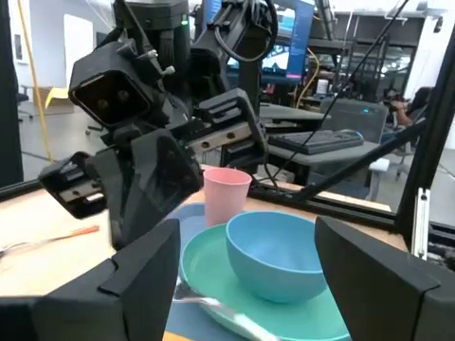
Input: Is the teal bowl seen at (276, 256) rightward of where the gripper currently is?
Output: Yes
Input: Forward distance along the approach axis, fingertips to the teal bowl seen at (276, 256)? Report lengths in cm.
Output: 28.5cm
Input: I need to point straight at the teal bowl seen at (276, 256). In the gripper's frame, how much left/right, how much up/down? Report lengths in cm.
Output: 7.6cm to the right / 21.1cm down
